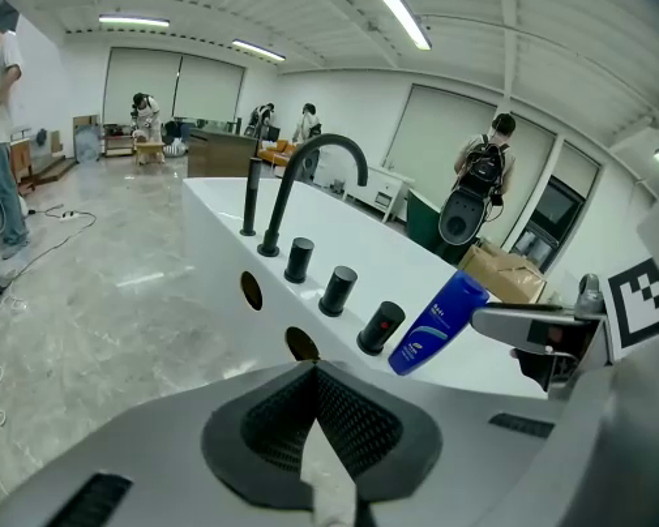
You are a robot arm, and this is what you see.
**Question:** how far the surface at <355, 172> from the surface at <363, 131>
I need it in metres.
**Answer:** 1.079

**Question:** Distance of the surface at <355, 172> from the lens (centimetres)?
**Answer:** 341.4

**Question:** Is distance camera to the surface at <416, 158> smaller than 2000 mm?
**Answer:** no

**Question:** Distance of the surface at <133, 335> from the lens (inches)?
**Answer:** 23.4

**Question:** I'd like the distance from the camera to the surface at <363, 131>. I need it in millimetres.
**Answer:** 3577

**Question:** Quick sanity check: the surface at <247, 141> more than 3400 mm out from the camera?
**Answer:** no

